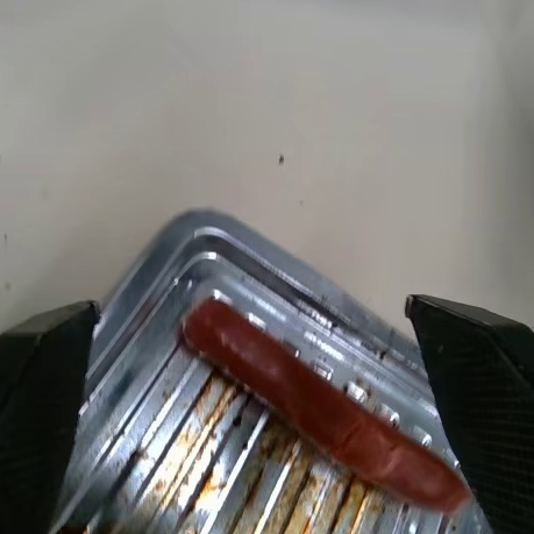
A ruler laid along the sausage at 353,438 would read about 11.2 cm.
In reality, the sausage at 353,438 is 1.9 cm wide.
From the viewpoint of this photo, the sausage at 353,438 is 14.4 cm away.
